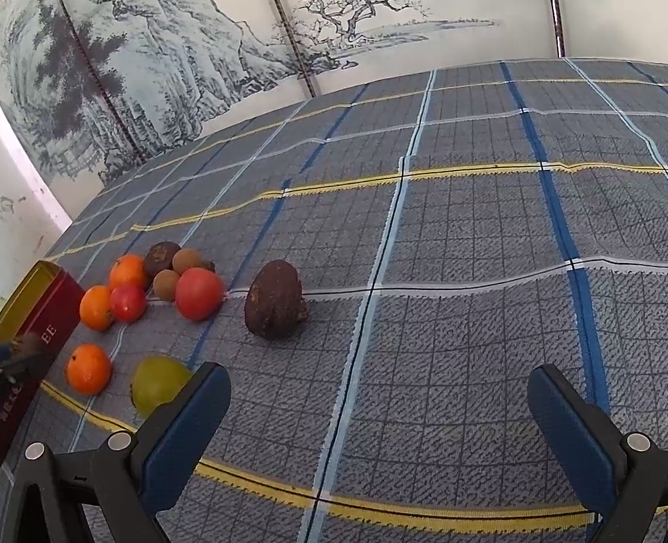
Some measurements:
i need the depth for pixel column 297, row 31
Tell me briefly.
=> The depth of pixel column 297, row 31 is 56.5 centimetres.
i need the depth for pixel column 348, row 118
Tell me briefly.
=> The depth of pixel column 348, row 118 is 39.6 centimetres.
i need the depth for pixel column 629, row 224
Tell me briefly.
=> The depth of pixel column 629, row 224 is 14.9 centimetres.
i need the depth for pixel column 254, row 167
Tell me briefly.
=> The depth of pixel column 254, row 167 is 38.3 centimetres.
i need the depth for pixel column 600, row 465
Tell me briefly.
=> The depth of pixel column 600, row 465 is 5.1 centimetres.
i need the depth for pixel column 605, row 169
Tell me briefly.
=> The depth of pixel column 605, row 169 is 18.6 centimetres.
